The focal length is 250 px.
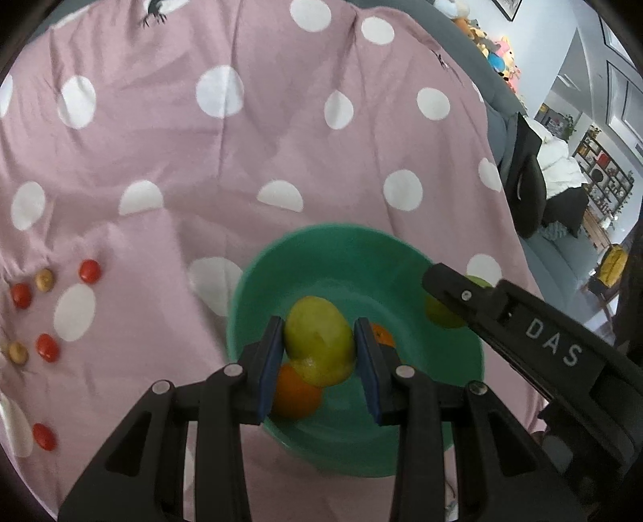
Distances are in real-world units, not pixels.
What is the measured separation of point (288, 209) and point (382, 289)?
177 mm

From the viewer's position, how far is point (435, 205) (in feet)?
1.197

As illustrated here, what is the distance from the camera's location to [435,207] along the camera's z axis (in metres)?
0.364

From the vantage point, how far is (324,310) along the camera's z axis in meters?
0.114

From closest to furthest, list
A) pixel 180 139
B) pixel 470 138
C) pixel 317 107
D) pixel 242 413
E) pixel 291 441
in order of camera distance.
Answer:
1. pixel 242 413
2. pixel 291 441
3. pixel 180 139
4. pixel 317 107
5. pixel 470 138

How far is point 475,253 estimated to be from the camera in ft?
1.149

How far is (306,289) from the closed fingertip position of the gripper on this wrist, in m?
0.114

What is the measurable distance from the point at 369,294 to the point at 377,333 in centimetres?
6.5

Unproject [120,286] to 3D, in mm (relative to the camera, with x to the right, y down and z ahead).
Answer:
(-217, 26, 198)

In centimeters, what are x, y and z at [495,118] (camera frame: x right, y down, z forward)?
(58.1, -48.4, 57.2)

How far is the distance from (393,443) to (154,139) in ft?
1.359

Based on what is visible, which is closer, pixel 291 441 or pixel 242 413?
pixel 242 413

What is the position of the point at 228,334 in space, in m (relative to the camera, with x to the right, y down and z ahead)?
(-0.054, 0.042, 0.130)

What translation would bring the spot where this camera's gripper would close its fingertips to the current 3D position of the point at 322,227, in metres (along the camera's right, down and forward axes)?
(0.000, -0.065, 0.083)

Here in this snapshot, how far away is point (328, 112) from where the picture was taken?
1.141 feet

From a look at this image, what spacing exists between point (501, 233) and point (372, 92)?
0.327 m

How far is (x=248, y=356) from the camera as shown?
90mm

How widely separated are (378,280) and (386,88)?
1.091 feet

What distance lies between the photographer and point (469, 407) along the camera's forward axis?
0.058 metres

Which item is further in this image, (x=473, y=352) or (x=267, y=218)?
(x=267, y=218)

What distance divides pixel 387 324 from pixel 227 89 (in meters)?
0.341

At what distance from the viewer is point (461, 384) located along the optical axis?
0.171 meters

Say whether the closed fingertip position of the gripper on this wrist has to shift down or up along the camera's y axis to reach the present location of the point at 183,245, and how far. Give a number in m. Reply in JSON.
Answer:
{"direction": "up", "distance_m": 0.052}

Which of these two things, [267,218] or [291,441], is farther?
[267,218]

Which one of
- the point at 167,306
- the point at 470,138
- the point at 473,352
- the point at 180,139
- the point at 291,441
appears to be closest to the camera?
the point at 291,441

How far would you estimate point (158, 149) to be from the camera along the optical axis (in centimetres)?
24.1

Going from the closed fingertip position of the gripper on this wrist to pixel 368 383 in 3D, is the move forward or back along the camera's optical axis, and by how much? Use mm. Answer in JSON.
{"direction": "back", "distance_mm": 49}
